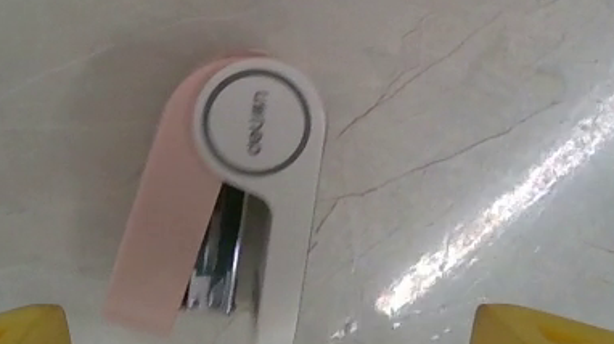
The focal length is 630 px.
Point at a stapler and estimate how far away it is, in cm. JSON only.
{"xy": [240, 131], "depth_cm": 12.2}
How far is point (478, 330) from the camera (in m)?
0.089
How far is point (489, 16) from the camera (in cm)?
15.0
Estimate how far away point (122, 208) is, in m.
0.149
